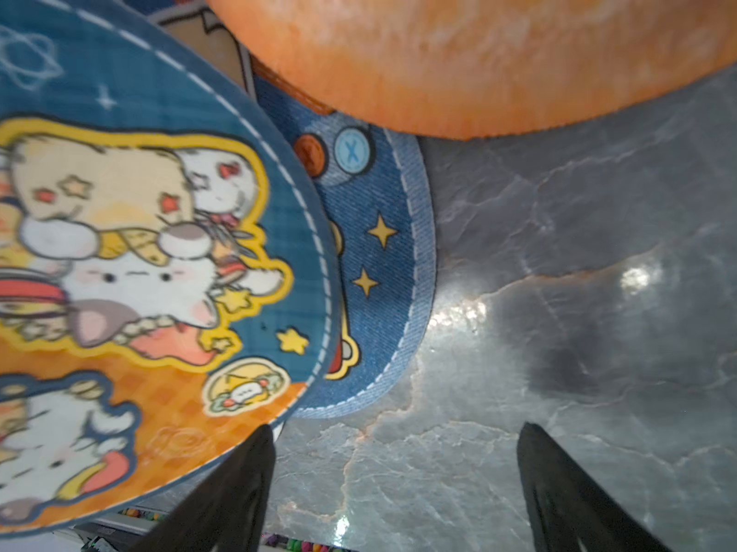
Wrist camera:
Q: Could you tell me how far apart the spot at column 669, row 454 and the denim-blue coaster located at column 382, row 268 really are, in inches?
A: 4.2 in
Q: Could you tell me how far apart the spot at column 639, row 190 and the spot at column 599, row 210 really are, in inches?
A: 0.4 in
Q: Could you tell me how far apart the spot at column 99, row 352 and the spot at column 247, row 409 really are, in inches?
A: 2.0 in
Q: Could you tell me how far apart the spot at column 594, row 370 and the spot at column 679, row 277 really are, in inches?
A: 1.3 in
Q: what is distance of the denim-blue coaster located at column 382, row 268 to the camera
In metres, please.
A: 0.109 m
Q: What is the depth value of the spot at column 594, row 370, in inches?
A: 3.6 in
